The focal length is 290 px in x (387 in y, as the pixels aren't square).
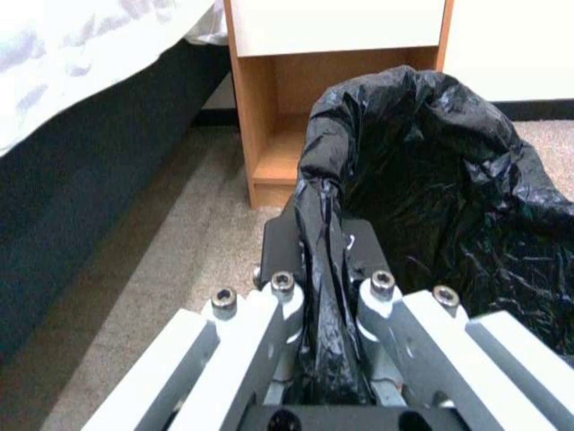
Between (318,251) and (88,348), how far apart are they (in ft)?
1.883

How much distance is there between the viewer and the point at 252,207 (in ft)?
2.426

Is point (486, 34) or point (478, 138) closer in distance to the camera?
point (478, 138)

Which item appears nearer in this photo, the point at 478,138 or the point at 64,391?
the point at 478,138

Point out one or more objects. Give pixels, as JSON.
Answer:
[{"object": "trash bin", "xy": [442, 197]}]

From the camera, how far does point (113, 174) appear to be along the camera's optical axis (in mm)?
400

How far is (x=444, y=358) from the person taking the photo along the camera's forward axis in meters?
0.067

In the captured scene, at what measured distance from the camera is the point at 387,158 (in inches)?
6.97

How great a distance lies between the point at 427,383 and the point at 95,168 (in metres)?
0.412

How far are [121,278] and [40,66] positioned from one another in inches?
17.33

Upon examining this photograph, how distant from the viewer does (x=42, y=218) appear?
0.303 meters

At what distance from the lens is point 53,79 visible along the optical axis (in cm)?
26.5

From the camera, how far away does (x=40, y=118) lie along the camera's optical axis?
26.3cm

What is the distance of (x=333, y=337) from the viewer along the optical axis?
88 millimetres

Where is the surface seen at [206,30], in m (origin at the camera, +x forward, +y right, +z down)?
(0.586, -0.160, -0.278)

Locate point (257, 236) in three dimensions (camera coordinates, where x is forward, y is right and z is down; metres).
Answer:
(0.671, -0.065, 0.038)

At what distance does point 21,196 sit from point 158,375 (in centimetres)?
31.3

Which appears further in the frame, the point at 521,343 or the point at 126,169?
the point at 126,169
